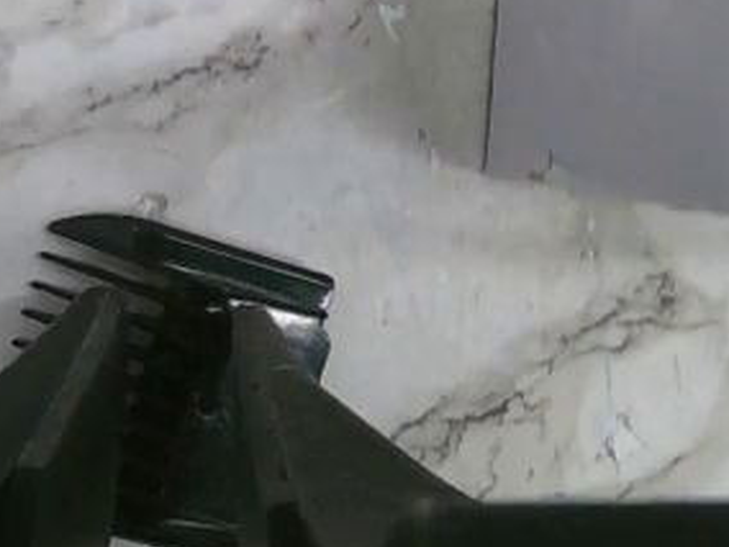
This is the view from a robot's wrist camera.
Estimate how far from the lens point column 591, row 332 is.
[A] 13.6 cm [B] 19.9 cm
[B]
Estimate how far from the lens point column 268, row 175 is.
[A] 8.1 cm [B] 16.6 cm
[B]
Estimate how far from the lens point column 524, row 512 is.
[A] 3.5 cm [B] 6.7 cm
[A]
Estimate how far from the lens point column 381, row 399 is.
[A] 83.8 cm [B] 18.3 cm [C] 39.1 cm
[B]
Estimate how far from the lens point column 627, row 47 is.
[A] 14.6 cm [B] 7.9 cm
[A]
